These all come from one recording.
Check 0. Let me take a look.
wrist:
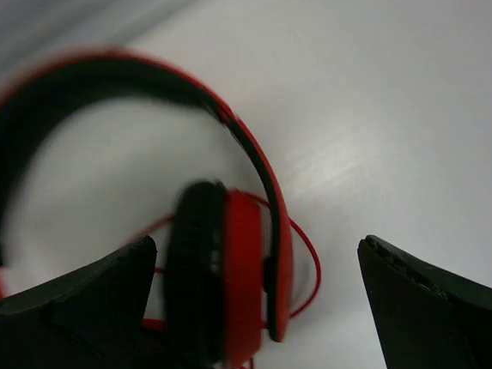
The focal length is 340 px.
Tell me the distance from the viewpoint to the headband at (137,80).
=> It's about 227 millimetres away.
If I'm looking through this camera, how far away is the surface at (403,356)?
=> I'd say 100 millimetres.
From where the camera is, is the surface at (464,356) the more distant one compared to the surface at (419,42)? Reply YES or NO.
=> NO
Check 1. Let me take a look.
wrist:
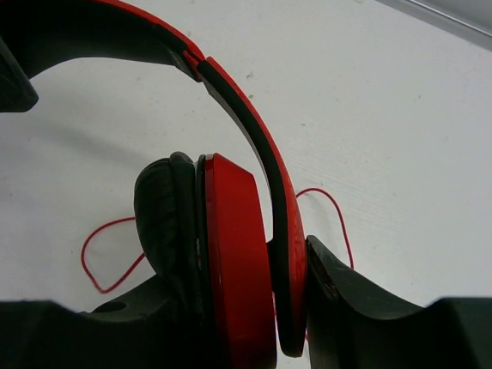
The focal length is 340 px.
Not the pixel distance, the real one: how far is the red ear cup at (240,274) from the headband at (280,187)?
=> About 34 millimetres apart.
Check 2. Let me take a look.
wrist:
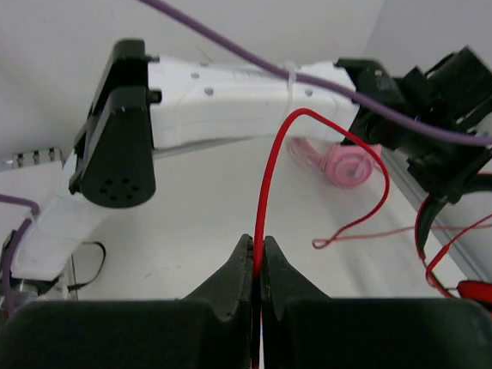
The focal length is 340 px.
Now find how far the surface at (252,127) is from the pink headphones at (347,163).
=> roughly 451 millimetres
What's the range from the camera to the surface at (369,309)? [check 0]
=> Depth: 214 millimetres.
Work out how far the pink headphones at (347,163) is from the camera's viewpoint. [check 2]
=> About 694 millimetres from the camera.
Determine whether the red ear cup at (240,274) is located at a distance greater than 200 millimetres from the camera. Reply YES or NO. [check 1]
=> NO
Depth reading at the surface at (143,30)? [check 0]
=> Close to 241 millimetres.
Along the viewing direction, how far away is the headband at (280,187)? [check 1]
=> 112 millimetres.
